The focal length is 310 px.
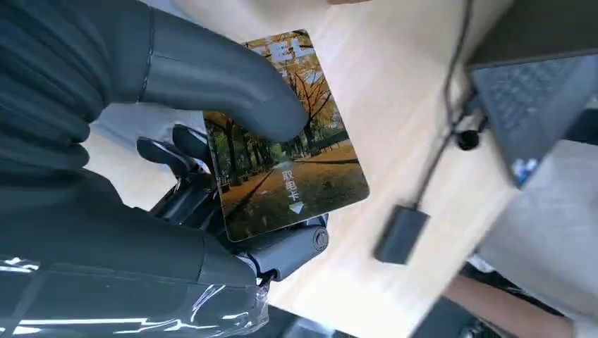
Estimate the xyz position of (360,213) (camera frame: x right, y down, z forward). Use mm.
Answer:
(66, 46, 331)

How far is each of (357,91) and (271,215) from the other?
0.184 meters

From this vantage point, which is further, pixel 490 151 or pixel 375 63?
pixel 490 151

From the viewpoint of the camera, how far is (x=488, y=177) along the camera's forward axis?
0.429 metres

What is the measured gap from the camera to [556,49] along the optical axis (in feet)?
0.791

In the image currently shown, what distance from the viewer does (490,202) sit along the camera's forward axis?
1.498 feet

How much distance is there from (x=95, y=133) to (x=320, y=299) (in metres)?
0.282

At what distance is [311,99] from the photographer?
12.8 cm

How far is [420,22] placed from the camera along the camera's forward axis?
273 mm

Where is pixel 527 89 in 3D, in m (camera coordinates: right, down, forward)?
(0.281, -0.101, 0.372)

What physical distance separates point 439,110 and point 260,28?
8.62 inches

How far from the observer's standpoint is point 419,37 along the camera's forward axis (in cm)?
27.9

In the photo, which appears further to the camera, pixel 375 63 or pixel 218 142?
pixel 375 63

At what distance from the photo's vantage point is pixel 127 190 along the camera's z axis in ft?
0.672

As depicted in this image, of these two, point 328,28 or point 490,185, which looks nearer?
point 328,28

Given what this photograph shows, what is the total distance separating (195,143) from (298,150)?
46 millimetres

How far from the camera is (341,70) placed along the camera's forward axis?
9.93 inches

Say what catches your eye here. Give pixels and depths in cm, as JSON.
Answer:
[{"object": "card", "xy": [288, 170], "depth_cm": 12.2}]
